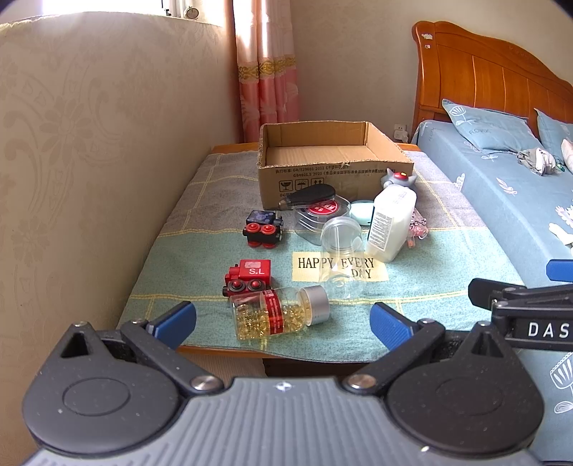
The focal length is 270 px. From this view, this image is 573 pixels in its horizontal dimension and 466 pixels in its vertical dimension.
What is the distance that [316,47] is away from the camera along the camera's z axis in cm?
121.7

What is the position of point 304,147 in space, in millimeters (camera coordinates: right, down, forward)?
(51, -216, 600)

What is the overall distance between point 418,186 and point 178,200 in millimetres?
481

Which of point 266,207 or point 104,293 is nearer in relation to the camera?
point 104,293

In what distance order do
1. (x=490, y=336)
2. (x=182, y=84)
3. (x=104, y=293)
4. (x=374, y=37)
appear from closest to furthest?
(x=490, y=336) < (x=104, y=293) < (x=182, y=84) < (x=374, y=37)

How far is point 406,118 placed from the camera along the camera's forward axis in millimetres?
1434

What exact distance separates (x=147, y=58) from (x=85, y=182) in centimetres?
24.6

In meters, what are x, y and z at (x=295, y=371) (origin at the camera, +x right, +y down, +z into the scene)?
(0.012, 0.132, 0.247)

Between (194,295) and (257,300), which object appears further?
(194,295)

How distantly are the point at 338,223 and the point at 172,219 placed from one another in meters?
0.286

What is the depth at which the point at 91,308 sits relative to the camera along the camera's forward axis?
25.3cm

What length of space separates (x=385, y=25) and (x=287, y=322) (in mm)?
1650

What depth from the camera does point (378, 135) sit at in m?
0.520

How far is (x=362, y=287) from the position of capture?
12.00 inches

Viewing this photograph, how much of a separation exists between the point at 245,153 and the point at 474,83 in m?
1.480

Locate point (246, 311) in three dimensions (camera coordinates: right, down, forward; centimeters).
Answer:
(-3.5, 6.7, 24.6)

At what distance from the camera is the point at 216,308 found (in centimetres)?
29.4

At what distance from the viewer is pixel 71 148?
213 millimetres

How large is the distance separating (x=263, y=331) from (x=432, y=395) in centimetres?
20.9

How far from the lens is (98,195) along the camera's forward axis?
27.0cm

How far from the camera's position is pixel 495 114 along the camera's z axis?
106.2 centimetres

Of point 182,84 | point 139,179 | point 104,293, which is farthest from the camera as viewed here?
point 182,84

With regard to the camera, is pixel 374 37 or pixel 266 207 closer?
pixel 266 207
